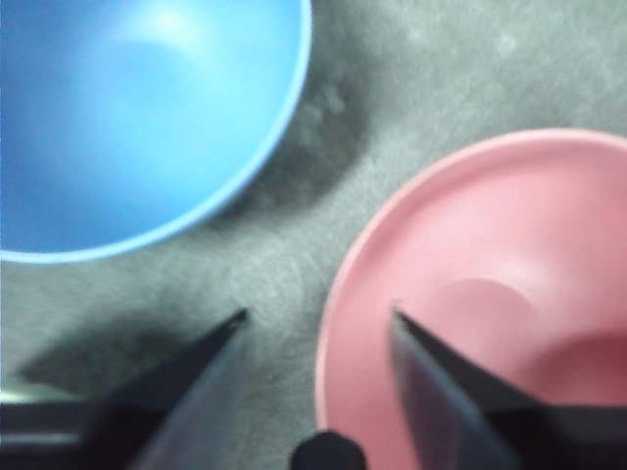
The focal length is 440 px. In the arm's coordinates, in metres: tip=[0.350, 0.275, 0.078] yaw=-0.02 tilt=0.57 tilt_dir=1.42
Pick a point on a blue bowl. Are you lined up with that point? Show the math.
Blue bowl: at (147, 107)
Spot straight below the gripper: (320, 318)
Error right in the image ≈ -0.073 m
Error up in the image ≈ 0.091 m
Image right, in the arm's axes = (cos(yaw), sin(yaw)) = (cos(-0.02), sin(-0.02)) = (1.000, -0.020)
Image up, in the arm's axes = (-sin(yaw), cos(yaw)) = (0.020, 1.000)
Move = error right × image right + error up × image up = -0.073 × (1.000, -0.020) + 0.091 × (0.020, 1.000) = (-0.071, 0.092) m
Target = tip + move = (0.350, 0.275) + (-0.071, 0.092) = (0.279, 0.367) m
Distance to move = √((-0.071)² + 0.092²) = 0.116 m
Lined up (within 0.02 m)? 0.116 ≥ 0.02, so no
